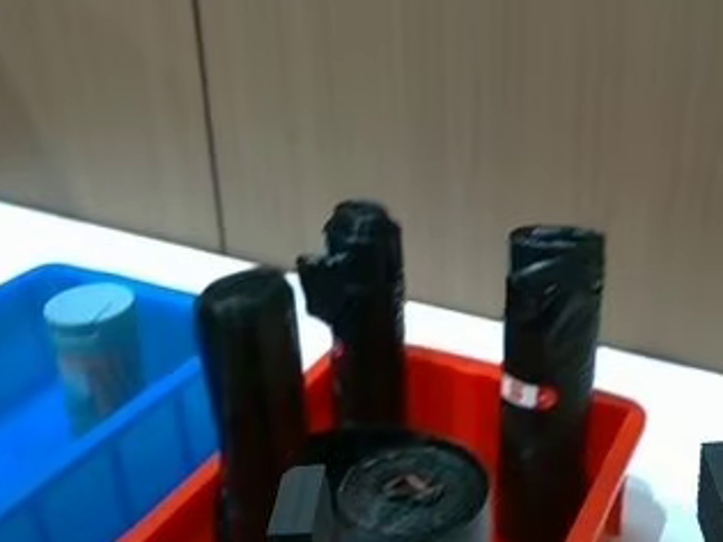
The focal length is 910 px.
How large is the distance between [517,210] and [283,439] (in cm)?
29.0

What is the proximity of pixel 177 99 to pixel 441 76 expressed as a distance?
23.8 cm

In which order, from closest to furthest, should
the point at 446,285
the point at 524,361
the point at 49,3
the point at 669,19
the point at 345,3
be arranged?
the point at 524,361
the point at 669,19
the point at 345,3
the point at 446,285
the point at 49,3

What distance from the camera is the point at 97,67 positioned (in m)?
0.768

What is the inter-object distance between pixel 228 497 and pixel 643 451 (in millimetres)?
253

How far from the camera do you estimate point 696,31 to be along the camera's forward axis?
50.3cm

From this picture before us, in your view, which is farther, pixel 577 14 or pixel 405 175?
pixel 405 175

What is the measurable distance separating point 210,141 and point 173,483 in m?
0.315

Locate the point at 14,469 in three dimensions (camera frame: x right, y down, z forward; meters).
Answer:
(-0.193, 0.111, 0.552)

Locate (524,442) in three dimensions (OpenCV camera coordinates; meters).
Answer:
(0.077, 0.080, 0.426)

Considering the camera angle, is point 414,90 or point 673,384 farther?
point 414,90

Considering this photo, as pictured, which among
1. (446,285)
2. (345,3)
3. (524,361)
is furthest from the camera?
(446,285)

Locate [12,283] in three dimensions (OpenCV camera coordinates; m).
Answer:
(-0.214, 0.006, 0.599)

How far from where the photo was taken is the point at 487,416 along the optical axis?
1.601 feet

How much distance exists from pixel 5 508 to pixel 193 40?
40.2cm

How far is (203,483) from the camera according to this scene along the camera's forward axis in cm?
41.6

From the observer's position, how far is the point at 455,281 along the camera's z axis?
67.3cm

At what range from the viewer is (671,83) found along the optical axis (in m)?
0.525

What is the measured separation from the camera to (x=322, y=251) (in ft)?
2.380

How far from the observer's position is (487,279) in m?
0.657

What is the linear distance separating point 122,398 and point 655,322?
34.1 centimetres

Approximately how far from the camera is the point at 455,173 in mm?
634

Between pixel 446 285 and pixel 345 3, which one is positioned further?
pixel 446 285
